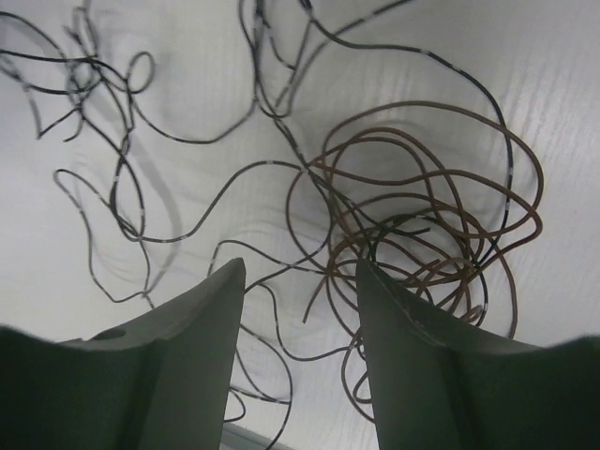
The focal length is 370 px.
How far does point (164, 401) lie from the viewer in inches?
2.62

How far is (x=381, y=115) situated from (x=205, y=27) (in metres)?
0.088

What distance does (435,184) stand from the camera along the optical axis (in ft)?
0.502

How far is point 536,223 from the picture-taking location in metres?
0.145

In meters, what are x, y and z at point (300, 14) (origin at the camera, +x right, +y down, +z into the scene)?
(0.000, -0.088, 0.148)

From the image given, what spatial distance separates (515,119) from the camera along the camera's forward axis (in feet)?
0.445

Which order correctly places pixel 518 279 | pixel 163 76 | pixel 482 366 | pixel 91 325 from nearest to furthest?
pixel 482 366 → pixel 518 279 → pixel 163 76 → pixel 91 325

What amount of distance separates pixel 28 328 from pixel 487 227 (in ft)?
1.139

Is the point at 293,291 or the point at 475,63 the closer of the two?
the point at 475,63

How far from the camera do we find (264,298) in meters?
0.205

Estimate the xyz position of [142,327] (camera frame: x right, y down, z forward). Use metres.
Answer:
(-0.035, 0.022, 0.080)

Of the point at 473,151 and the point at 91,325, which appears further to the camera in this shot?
the point at 91,325

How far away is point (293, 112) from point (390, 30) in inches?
2.00

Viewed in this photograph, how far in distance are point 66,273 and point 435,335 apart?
10.52 inches

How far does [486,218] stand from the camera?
15.1cm

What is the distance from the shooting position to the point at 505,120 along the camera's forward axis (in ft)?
0.449

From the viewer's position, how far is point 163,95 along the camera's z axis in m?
0.182

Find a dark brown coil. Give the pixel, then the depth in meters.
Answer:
(427, 211), 0.158 meters
